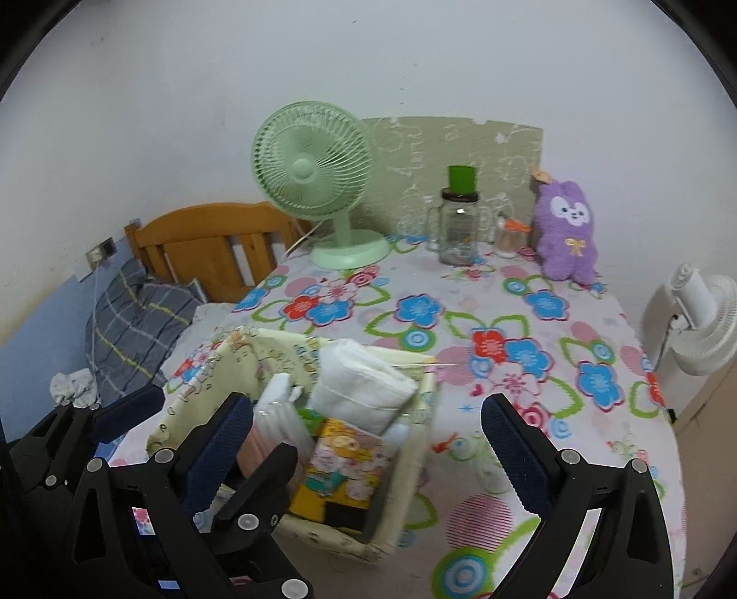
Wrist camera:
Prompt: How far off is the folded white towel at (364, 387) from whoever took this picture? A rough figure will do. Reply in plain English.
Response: The distance between the lens and the folded white towel at (364, 387) is 209 mm.

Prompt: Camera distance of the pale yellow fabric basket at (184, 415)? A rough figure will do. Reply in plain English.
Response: The pale yellow fabric basket at (184, 415) has a depth from the camera of 197 mm.

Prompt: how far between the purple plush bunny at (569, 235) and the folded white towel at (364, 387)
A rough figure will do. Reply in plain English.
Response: Taking depth into account, the purple plush bunny at (569, 235) and the folded white towel at (364, 387) are 483 mm apart.

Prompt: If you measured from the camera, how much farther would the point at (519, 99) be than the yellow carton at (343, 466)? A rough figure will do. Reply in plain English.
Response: Along the optical axis, the point at (519, 99) is offset behind the yellow carton at (343, 466) by 217 mm.

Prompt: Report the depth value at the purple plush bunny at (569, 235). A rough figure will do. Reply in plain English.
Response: The distance between the lens and the purple plush bunny at (569, 235) is 418 mm.

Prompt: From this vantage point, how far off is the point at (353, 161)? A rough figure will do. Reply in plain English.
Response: The camera is separated from the point at (353, 161) by 395 mm.

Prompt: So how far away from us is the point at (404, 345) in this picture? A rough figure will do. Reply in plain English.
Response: The point at (404, 345) has a depth from the camera of 366 mm.

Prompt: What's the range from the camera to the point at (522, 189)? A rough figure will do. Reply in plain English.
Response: The camera is separated from the point at (522, 189) by 509 mm.

